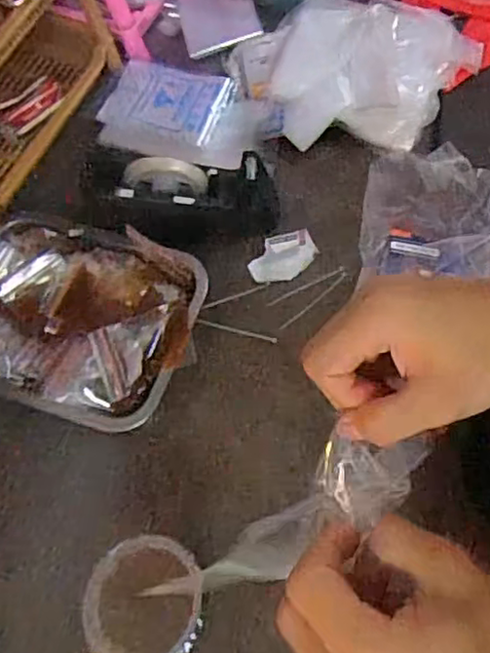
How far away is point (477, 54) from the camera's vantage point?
0.769 metres

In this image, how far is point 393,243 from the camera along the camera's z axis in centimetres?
65.8

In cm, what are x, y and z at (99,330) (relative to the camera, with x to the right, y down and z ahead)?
(-14.0, -0.3, 69.4)

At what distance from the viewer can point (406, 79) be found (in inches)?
29.71

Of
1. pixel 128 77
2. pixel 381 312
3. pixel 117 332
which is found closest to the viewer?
pixel 381 312

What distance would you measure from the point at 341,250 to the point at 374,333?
0.420 metres

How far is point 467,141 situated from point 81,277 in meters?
0.488

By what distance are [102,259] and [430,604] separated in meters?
0.537

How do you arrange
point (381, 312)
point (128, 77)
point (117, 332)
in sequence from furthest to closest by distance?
1. point (128, 77)
2. point (117, 332)
3. point (381, 312)

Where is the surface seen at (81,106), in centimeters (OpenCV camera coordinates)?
(-20.7, -28.7, 83.8)

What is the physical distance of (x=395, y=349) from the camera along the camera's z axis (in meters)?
0.324

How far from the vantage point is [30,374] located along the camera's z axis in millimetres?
712

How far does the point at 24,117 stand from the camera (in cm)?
81.4

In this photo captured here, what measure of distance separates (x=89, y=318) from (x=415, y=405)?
18.31 inches

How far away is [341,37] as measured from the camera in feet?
2.512

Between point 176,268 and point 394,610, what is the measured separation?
1.560 ft

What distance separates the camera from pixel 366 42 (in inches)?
29.66

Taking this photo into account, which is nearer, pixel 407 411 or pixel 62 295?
pixel 407 411

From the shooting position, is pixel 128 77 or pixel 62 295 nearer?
pixel 62 295

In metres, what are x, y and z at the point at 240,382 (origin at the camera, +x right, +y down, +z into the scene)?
(0.000, 0.052, 0.701)

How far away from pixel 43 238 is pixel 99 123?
0.585 feet

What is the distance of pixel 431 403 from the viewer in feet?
1.069

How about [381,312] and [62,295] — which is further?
[62,295]
